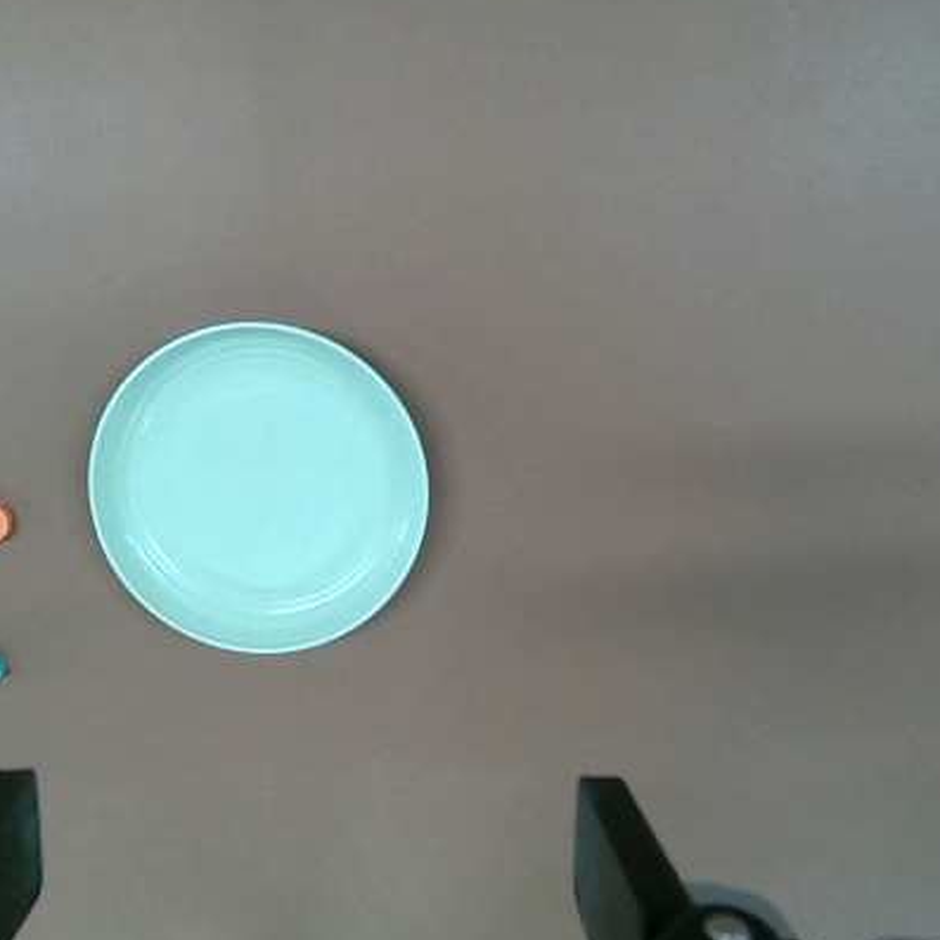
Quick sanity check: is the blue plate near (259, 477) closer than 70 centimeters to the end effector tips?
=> Yes
